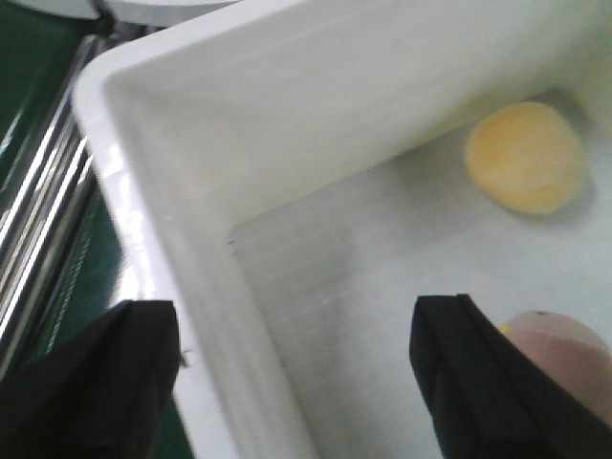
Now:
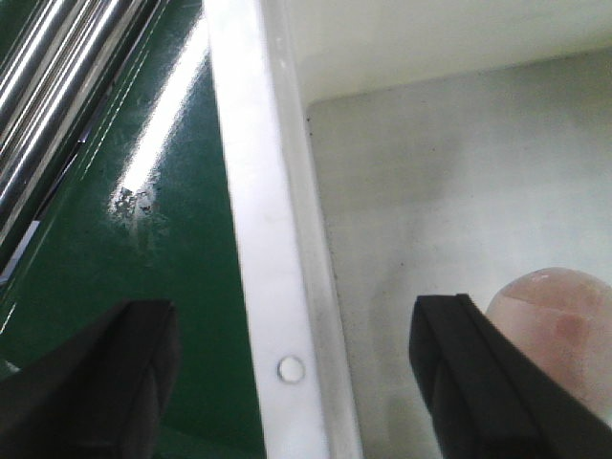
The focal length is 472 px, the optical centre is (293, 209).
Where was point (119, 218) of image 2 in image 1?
hidden
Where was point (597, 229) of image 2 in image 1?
[473, 267]
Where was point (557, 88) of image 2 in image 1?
[407, 175]
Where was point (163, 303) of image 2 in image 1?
on the gripper
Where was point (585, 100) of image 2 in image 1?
[429, 178]
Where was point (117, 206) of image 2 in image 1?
hidden
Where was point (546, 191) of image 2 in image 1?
[426, 250]
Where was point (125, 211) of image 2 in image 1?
hidden
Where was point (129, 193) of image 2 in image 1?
hidden
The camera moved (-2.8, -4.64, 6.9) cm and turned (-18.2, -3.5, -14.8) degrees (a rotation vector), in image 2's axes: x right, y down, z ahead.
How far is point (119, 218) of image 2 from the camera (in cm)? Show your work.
Same point in image 1: hidden, so can't triangulate
Depth by eye ≈ 35.4 cm
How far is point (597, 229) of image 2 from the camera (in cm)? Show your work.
Same point in image 1: (473, 267)
Lens distortion: small
Corrected for the turn = (473, 267) rotated by (18.2, 3.5, 14.8) degrees = (504, 166)
Shift in x = 504 - 597 = -93 px
Pixels from centre = 504 - 293 = 211 px
Depth = (focal length × move right - pixels from centre × move ahead) / shift = (472 × (-2.8) - 211 × 6.9) / (-93) = (-1321.6 - 1455.9) / (-93) = -2777.5 / (-93) = 29.9 cm
